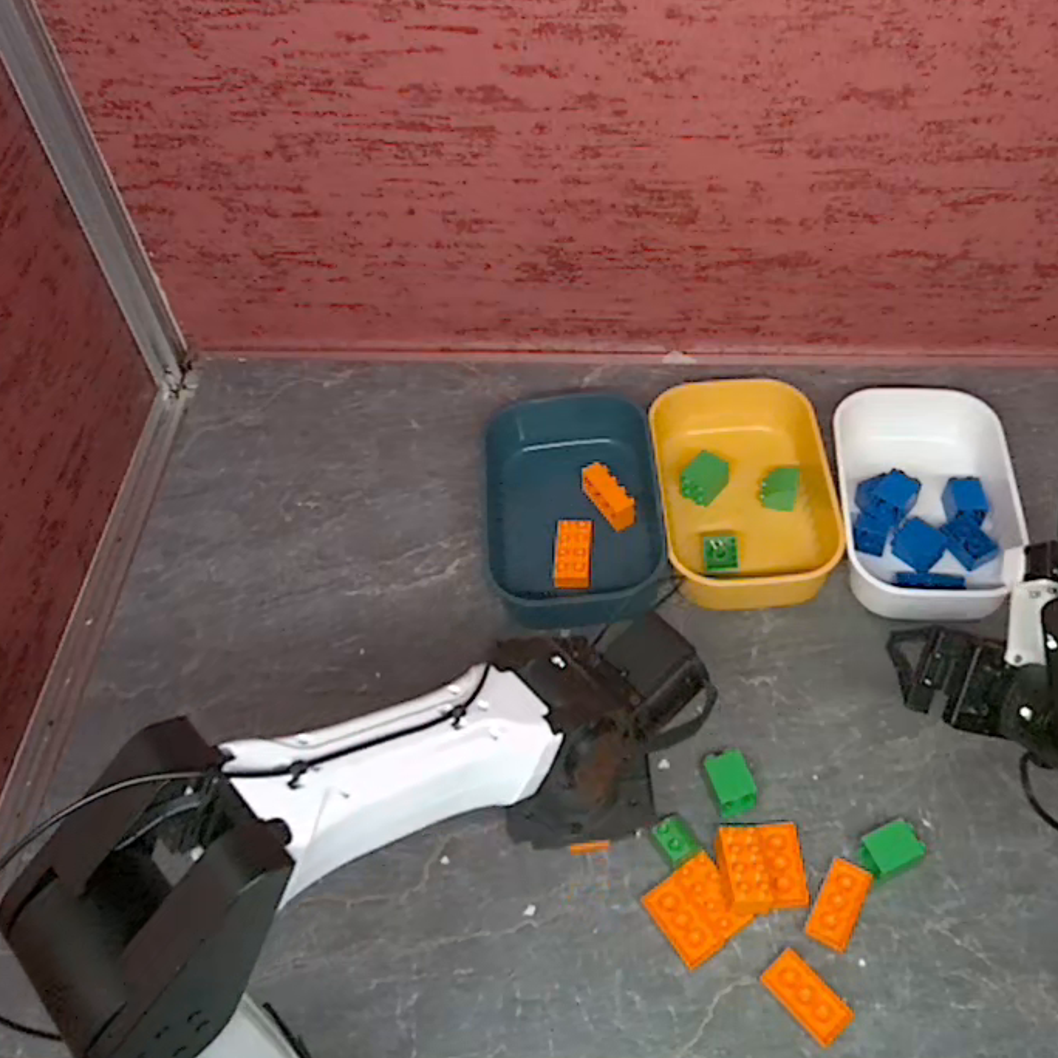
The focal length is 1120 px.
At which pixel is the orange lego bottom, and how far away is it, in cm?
(791, 978), 83.1 cm
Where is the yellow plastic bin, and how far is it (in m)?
(754, 517), 1.110 m
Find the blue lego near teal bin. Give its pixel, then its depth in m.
(919, 545), 1.070 m
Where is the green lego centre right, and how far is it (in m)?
(733, 784), 0.905 m
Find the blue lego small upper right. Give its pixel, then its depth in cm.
(965, 498), 108.9 cm
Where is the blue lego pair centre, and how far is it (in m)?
(880, 503), 1.049 m
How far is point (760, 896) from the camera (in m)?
0.846
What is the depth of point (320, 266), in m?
1.181
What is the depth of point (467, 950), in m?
0.855
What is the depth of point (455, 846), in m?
0.899
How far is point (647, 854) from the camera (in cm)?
89.3
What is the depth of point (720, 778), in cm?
90.2
